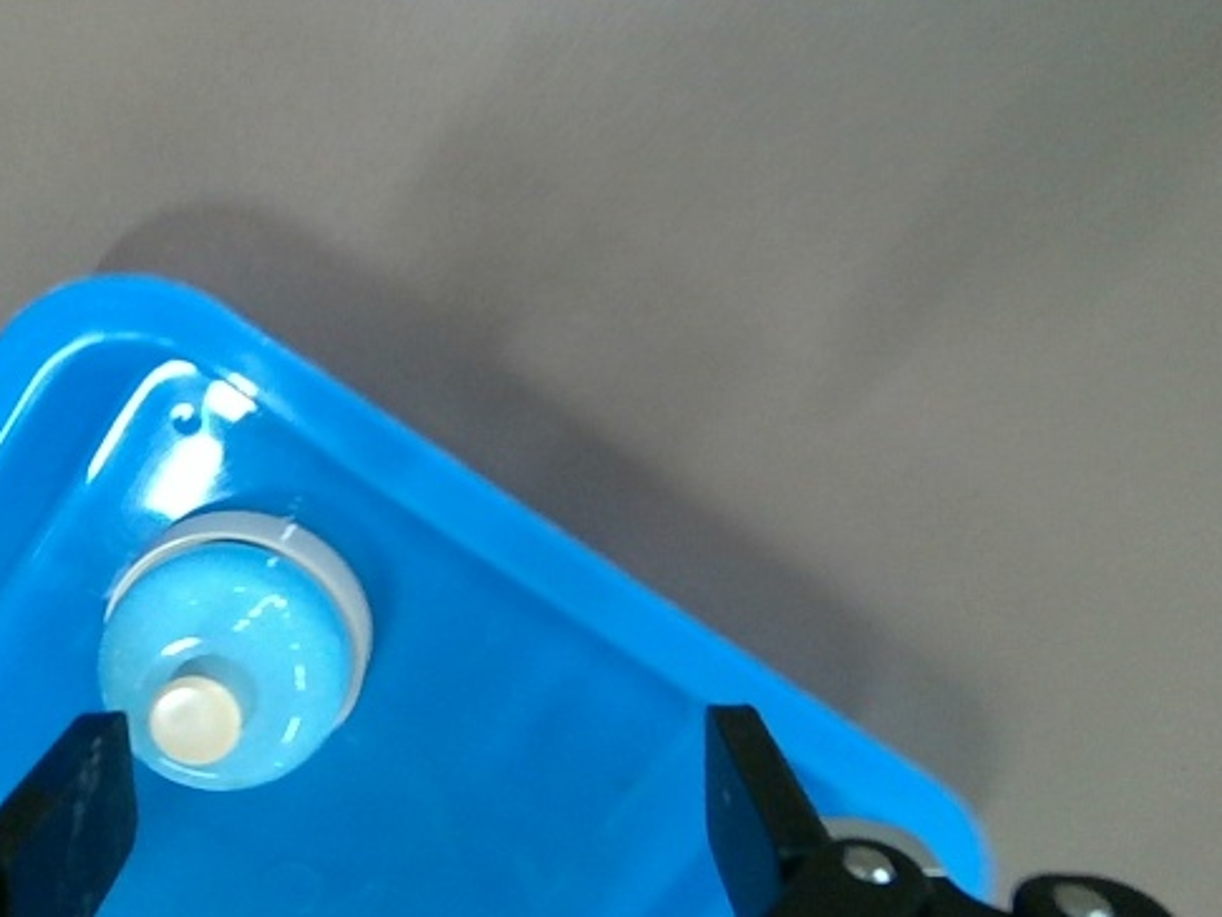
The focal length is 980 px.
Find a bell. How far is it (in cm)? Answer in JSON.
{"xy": [230, 656], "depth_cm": 21.1}
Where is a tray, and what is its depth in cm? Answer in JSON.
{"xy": [502, 522], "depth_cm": 20.6}
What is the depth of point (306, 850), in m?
0.26
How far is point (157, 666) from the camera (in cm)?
21.1
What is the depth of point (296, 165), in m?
0.22
